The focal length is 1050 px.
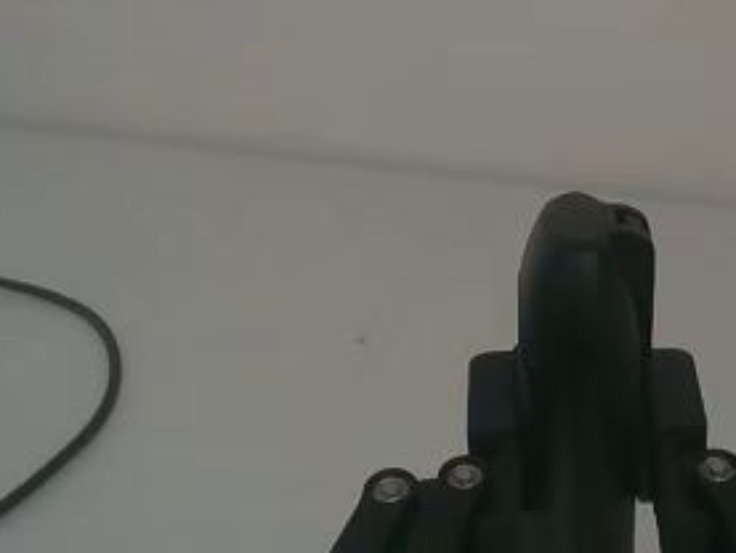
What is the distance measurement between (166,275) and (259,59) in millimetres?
164

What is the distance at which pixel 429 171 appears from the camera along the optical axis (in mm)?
634

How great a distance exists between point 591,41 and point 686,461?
1.502ft

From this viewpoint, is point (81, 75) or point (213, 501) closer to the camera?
point (213, 501)

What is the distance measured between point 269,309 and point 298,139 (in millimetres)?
170

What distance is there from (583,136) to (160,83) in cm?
27.5

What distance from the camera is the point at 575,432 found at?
0.502 feet

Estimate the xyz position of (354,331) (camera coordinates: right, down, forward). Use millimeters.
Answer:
(-5, 25, 517)

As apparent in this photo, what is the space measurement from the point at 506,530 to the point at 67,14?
0.612 metres

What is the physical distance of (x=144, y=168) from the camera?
656mm

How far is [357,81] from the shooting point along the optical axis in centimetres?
63.9

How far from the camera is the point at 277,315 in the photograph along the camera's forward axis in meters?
0.531

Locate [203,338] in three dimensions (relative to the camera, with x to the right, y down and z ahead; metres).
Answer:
(-0.076, 0.028, 0.522)

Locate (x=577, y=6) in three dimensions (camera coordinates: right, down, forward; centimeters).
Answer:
(11.6, -15.0, 56.3)

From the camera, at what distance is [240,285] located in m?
0.552

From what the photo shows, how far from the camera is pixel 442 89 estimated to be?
0.621 m

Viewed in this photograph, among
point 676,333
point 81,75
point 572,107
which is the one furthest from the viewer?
point 81,75

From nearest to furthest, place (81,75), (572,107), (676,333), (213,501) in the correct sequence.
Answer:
(213,501) → (676,333) → (572,107) → (81,75)

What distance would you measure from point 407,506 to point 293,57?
0.528 metres

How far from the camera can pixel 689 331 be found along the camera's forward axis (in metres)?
0.489

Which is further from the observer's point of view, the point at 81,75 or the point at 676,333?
the point at 81,75

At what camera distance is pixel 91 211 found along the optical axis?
621mm

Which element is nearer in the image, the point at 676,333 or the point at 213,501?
the point at 213,501
